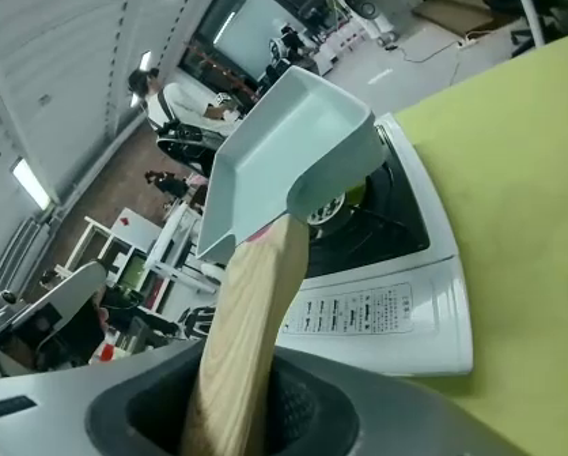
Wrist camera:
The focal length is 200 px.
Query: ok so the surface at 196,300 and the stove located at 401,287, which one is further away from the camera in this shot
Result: The surface at 196,300 is further away.
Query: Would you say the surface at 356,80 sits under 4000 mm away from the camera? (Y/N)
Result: Y
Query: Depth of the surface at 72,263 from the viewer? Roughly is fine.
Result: The surface at 72,263 sits about 221 cm away.
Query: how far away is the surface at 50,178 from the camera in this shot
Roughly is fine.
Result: 197 cm, roughly.
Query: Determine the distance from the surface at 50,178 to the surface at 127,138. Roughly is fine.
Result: My estimate is 201 cm.
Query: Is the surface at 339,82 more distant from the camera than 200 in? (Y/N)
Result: N
